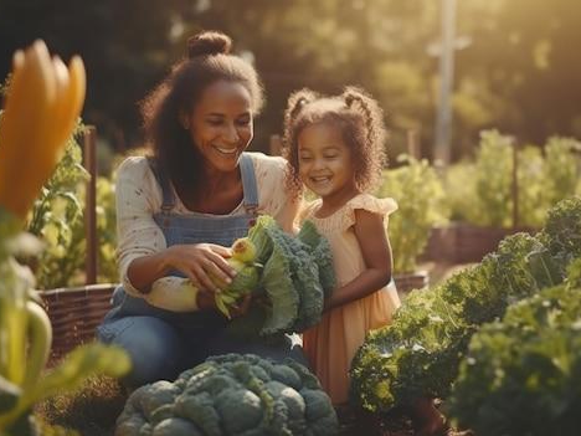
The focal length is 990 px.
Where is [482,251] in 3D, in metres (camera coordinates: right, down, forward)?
(2.22, 0.39, 11.40)

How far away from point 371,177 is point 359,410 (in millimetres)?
1045

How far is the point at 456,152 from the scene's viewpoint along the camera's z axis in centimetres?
3842

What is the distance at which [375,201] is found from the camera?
4274mm

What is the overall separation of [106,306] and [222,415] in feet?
9.88

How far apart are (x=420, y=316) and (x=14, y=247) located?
2.11 metres

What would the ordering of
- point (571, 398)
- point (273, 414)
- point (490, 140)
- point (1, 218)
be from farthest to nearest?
point (490, 140) → point (273, 414) → point (571, 398) → point (1, 218)

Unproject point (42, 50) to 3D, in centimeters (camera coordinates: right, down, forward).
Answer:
(-62, -42, 251)

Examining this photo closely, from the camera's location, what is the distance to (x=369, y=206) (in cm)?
426

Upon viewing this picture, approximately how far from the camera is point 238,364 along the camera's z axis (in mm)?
3415

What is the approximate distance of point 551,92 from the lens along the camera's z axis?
31.7m

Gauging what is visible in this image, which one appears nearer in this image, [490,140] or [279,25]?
[490,140]

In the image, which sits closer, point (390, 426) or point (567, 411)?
point (567, 411)

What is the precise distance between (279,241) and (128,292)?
82cm

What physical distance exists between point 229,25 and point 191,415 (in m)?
25.6

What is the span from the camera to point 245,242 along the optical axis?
3871 mm

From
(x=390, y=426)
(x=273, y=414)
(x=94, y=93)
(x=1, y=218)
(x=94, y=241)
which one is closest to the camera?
(x=1, y=218)

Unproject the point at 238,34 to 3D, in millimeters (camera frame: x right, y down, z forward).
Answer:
(-1459, -5206, 28136)

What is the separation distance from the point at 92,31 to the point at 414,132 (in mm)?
11806

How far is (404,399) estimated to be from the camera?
12.2 feet

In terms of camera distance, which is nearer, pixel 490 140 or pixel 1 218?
pixel 1 218

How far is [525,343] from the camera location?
2.68 m

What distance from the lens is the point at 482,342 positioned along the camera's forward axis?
276 cm
